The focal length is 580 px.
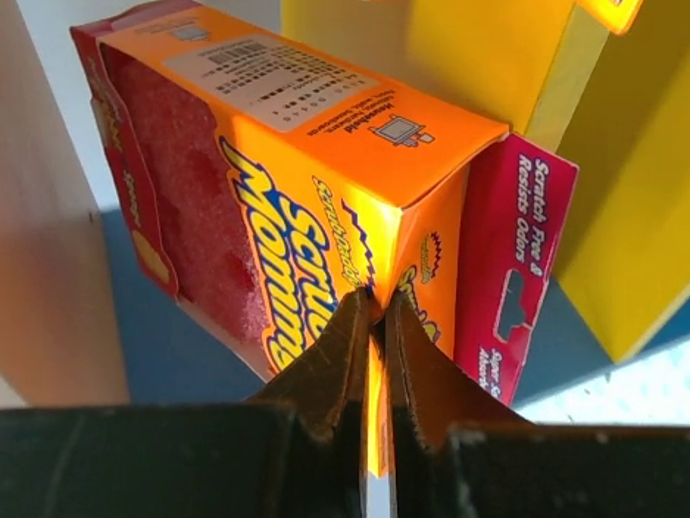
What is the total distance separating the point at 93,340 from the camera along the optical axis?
23.8 centimetres

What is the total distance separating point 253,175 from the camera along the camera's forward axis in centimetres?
14.7

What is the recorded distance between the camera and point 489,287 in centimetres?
15.7

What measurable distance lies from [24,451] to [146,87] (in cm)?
14.8

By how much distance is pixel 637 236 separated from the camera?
0.911 ft

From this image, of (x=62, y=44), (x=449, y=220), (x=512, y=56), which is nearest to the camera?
(x=512, y=56)

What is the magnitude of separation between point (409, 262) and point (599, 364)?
23.0cm

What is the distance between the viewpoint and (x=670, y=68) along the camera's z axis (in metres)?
0.235

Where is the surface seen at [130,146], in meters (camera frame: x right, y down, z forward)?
(-0.069, -0.036, 0.190)

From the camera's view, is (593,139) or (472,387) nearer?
(472,387)

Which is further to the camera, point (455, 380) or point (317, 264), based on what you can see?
point (317, 264)

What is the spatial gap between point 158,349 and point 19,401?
17.2 centimetres

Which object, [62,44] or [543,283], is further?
[62,44]

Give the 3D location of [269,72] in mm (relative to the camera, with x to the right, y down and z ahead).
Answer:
(-20, -50, 156)

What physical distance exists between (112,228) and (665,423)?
36.1cm

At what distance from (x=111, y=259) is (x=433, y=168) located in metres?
0.266

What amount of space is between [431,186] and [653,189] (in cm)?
19.1

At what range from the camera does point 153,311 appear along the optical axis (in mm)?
321

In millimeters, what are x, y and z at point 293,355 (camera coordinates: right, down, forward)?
(-16, 30, 181)

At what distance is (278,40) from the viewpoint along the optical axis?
17.3 centimetres

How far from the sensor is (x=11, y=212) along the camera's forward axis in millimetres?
165

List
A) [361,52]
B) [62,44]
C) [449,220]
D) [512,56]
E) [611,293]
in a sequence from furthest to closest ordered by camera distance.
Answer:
[62,44] > [611,293] > [361,52] > [449,220] > [512,56]

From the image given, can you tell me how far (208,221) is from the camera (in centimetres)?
17.7
